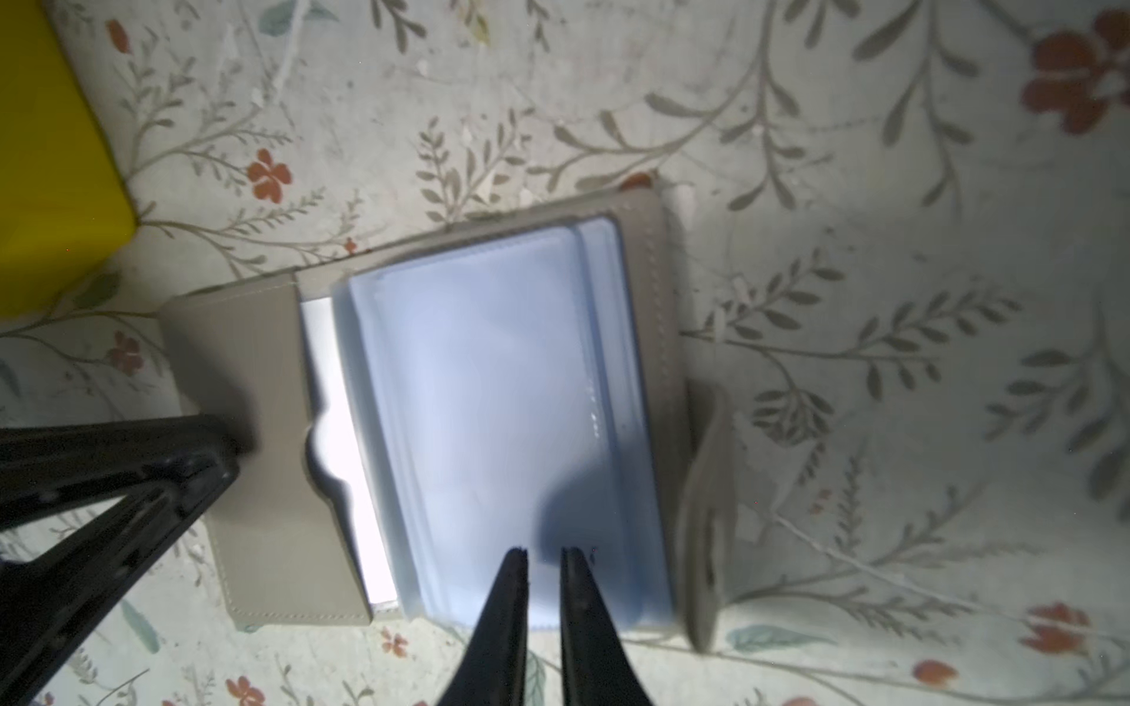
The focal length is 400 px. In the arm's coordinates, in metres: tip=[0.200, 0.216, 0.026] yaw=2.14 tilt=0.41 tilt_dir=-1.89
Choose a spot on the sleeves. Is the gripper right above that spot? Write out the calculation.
Sleeves: pixel (489, 398)
Spot straight below the gripper: (547, 554)
Offset right in the image ≈ -0.015 m
Offset up in the image ≈ 0.037 m
Image right, in the arm's axes = (cos(yaw), sin(yaw)) = (cos(2.14), sin(2.14)) = (-0.539, 0.842)
Image up, in the arm's axes = (-sin(yaw), cos(yaw)) = (-0.842, -0.539)
Move = offset right × image right + offset up × image up = -0.015 × (-0.539, 0.842) + 0.037 × (-0.842, -0.539) = (-0.023, -0.033) m
Target = tip + move = (0.200, 0.216) + (-0.023, -0.033) = (0.177, 0.183) m
Length of the move = √((-0.023)² + (-0.033)²) = 0.040 m
Lined up (within 0.02 m)? 0.040 ≥ 0.02, so no
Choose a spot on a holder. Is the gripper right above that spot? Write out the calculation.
Holder: pixel (257, 378)
Spot straight below the gripper: (547, 554)
Offset right in the image ≈ -0.093 m
Offset up in the image ≈ 0.036 m
Image right, in the arm's axes = (cos(yaw), sin(yaw)) = (cos(2.14), sin(2.14)) = (-0.539, 0.842)
Image up, in the arm's axes = (-sin(yaw), cos(yaw)) = (-0.842, -0.539)
Move = offset right × image right + offset up × image up = -0.093 × (-0.539, 0.842) + 0.036 × (-0.842, -0.539) = (0.020, -0.098) m
Target = tip + move = (0.200, 0.216) + (0.020, -0.098) = (0.220, 0.118) m
Length of the move = √(0.020² + (-0.098)²) = 0.100 m
Lined up (within 0.02 m)? 0.100 ≥ 0.02, so no
